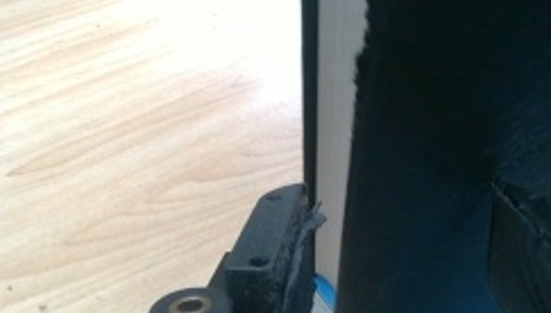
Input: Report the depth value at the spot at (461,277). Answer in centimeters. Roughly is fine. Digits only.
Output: 14
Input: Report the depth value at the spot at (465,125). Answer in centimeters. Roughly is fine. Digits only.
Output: 10
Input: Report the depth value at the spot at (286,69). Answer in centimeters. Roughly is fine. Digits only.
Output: 31
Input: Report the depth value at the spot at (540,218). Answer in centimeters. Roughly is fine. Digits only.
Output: 8
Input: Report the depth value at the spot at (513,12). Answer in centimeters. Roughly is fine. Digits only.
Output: 9
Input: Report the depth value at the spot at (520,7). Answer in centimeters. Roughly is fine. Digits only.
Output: 9
